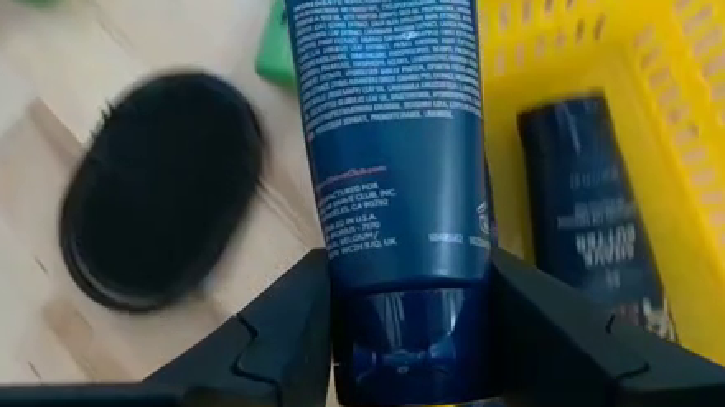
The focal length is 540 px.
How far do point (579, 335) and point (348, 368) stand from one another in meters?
0.038

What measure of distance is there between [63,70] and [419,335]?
207mm

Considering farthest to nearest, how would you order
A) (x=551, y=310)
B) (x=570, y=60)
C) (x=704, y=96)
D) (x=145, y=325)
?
(x=145, y=325), (x=570, y=60), (x=704, y=96), (x=551, y=310)

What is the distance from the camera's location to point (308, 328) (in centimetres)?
7.5

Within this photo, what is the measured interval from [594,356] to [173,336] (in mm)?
174

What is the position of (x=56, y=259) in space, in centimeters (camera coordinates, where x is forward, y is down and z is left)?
(21.3, 2.2, 12.2)

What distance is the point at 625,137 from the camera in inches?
7.32

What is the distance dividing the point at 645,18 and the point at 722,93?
35mm

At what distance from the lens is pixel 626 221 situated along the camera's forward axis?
16.2cm

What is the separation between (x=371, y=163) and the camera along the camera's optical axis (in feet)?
0.300

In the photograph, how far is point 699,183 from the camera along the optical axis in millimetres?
173

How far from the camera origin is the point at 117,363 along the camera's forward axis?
0.205 m

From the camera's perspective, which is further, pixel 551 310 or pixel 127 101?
pixel 127 101

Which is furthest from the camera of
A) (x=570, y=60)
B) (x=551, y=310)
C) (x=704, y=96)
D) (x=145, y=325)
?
(x=145, y=325)

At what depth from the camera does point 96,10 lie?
0.223 meters

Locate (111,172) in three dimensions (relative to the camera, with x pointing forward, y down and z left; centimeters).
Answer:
(20.9, -1.2, 9.9)

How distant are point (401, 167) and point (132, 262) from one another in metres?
0.149

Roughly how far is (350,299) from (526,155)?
0.347 feet

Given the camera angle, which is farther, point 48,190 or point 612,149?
point 48,190

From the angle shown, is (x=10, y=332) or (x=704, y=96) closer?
(x=704, y=96)

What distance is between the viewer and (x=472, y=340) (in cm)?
8.8

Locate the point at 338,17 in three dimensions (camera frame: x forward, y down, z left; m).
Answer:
(0.094, -0.033, 0.004)

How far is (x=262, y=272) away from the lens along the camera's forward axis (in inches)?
7.93
